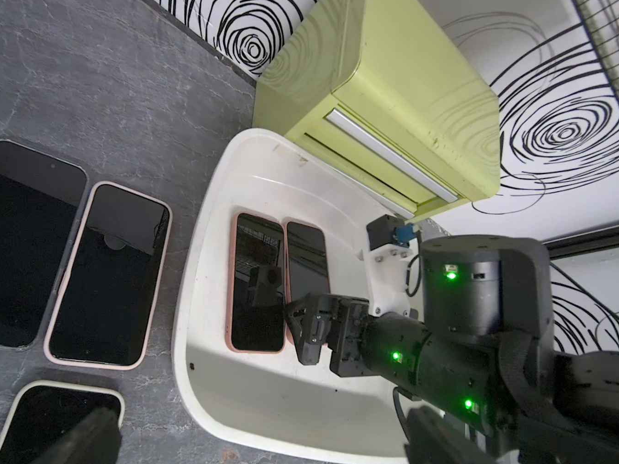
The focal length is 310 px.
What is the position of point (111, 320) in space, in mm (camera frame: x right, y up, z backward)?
(-167, -70, -234)

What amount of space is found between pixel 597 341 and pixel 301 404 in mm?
657

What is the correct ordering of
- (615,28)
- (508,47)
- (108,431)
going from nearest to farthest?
(108,431) → (615,28) → (508,47)

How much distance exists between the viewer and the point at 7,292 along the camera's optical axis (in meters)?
0.193

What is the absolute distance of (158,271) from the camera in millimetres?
272

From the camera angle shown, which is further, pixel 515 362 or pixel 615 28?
pixel 615 28

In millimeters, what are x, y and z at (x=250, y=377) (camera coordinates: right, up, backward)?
(-64, -144, -313)

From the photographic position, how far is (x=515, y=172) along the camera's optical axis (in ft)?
2.094

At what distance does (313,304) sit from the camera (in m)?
0.297

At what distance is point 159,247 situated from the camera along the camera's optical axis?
0.918ft

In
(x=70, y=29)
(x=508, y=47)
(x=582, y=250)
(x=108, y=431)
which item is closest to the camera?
(x=108, y=431)

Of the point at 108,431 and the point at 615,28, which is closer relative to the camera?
the point at 108,431

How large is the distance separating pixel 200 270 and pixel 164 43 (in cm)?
26.9

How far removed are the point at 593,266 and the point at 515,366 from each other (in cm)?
71.3

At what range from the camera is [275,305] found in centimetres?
35.4

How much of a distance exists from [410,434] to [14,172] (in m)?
0.315

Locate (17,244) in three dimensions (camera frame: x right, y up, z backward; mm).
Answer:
(-227, -9, -205)

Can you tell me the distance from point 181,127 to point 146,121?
0.041 m

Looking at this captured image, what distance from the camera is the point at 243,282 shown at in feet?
1.096

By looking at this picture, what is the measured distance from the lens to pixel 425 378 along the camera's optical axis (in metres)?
0.237

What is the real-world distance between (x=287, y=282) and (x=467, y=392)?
0.211 meters

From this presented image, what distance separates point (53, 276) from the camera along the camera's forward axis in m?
0.215

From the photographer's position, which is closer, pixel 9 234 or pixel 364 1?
pixel 9 234
